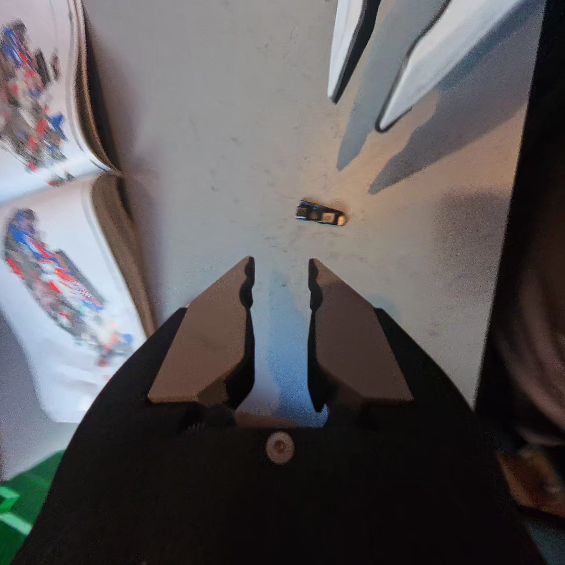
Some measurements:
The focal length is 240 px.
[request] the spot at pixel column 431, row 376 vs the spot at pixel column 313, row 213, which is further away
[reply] The spot at pixel column 313, row 213
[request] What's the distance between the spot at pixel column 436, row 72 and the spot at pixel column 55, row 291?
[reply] About 13.2 inches
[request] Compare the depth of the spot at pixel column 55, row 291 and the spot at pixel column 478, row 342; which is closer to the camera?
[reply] The spot at pixel column 478, row 342
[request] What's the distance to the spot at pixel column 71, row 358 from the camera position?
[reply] About 10.5 inches
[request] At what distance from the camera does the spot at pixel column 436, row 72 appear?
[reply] About 3.7 inches
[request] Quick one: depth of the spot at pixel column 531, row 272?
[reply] About 7.0 inches
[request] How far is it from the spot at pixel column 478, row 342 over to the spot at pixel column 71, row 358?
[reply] About 15.3 inches
